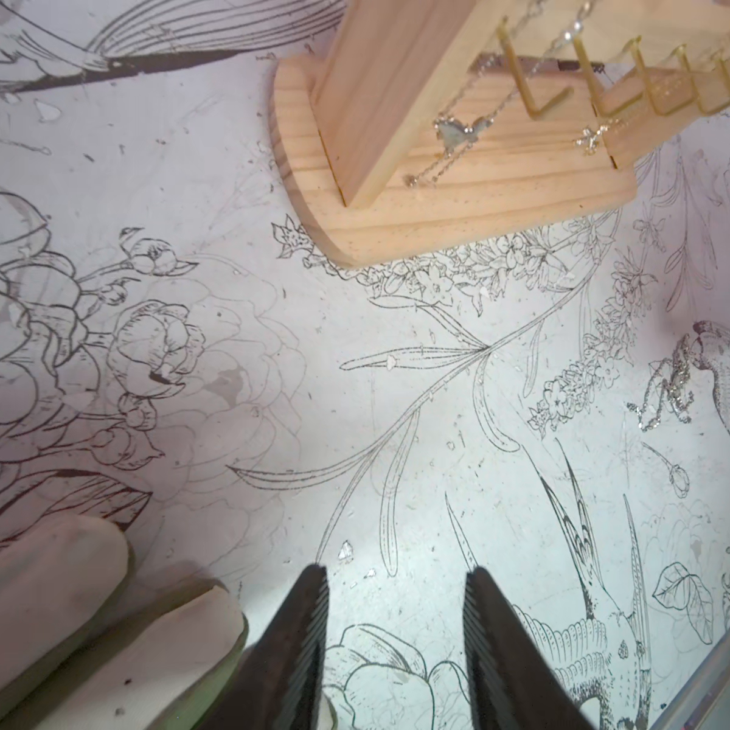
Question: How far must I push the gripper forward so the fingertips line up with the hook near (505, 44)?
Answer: 86 millimeters ahead.

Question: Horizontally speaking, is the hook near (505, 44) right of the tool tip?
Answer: yes

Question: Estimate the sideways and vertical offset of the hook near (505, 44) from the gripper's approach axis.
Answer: Go 32 millimeters right and 111 millimeters up.

